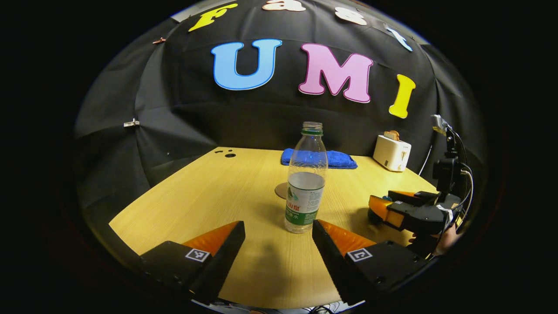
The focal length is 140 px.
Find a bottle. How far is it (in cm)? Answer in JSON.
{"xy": [308, 158], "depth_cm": 18.2}
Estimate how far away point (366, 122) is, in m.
0.553
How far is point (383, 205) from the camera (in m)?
0.189
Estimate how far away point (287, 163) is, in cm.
52.7
